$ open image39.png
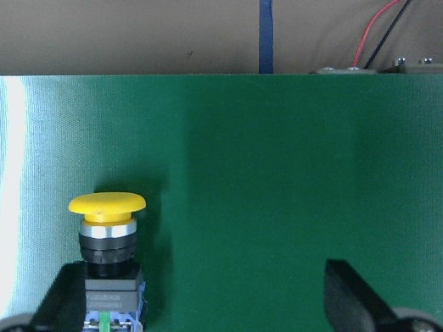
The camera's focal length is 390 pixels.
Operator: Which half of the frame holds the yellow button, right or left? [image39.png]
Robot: left
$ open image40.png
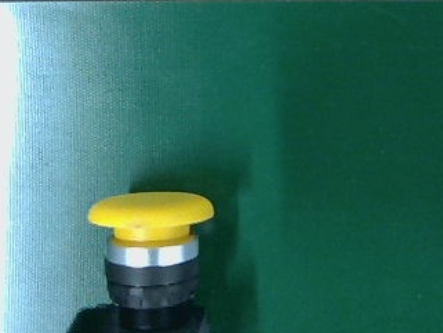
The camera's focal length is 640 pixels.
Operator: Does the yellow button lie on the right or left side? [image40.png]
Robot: left
